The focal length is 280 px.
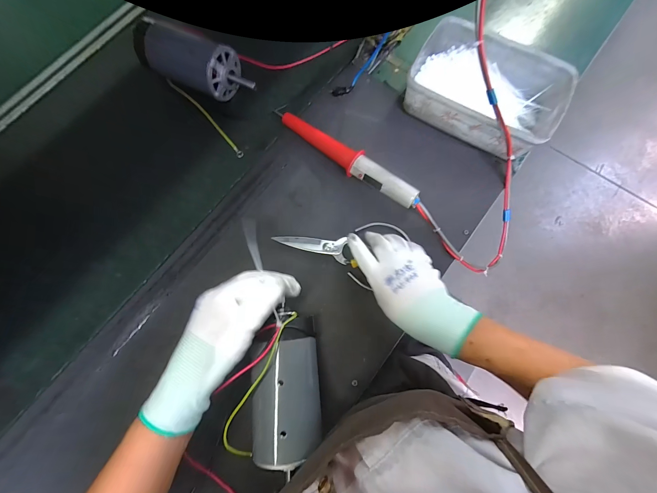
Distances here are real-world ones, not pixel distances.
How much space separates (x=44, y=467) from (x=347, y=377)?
1.421 feet

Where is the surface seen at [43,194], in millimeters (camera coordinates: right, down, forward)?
(-476, -87, 462)

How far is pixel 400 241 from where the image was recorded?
0.372 meters

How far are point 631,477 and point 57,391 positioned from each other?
0.587 meters

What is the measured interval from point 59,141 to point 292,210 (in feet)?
1.424

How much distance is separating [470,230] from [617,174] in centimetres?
147.1

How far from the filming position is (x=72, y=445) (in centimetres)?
38.6

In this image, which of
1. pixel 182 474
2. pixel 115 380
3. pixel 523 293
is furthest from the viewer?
pixel 523 293

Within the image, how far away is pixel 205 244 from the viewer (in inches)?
16.86

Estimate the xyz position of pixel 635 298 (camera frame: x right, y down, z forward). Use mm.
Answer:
(1236, 208, 1116)

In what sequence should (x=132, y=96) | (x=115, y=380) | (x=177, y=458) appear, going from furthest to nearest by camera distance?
(x=132, y=96) → (x=115, y=380) → (x=177, y=458)

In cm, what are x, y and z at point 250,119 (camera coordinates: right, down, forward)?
(-13.5, -21.9, 47.9)

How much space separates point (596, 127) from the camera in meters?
1.390

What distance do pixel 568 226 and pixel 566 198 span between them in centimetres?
13.4

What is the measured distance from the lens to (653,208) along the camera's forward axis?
126.6 centimetres

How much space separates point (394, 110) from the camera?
47.4cm

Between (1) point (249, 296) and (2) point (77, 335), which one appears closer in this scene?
(1) point (249, 296)

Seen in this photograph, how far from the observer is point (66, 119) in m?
0.505

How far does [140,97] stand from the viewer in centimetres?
54.4

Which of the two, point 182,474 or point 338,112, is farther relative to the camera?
point 338,112

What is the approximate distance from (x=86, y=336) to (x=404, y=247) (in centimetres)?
46.8

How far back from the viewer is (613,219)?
1250mm

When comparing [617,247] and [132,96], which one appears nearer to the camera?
[132,96]
